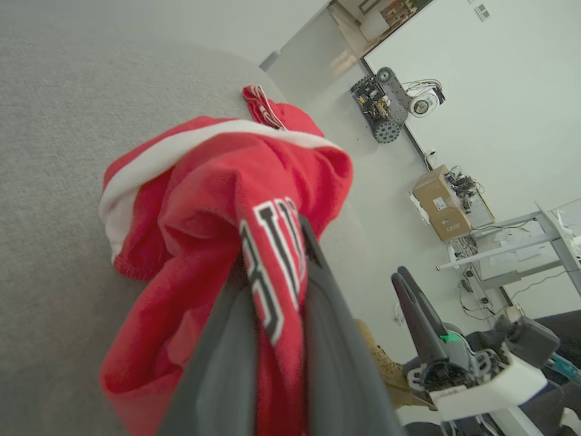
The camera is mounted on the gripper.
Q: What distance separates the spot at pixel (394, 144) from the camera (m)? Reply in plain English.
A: I'd say 2.79 m.
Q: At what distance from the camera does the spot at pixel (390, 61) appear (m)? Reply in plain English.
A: Roughly 3.16 m.
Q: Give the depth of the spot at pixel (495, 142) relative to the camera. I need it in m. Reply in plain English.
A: Approximately 2.94 m.
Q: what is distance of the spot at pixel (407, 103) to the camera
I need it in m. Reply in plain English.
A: It's about 2.40 m away.
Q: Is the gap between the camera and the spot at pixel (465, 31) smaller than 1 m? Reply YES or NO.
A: NO
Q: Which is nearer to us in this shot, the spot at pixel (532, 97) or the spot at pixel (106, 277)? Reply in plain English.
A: The spot at pixel (106, 277), by the look of it.
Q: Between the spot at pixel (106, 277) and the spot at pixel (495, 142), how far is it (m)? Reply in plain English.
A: 3.56 m or so.
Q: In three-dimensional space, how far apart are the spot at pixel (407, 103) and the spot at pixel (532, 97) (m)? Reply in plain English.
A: Around 1.31 m.
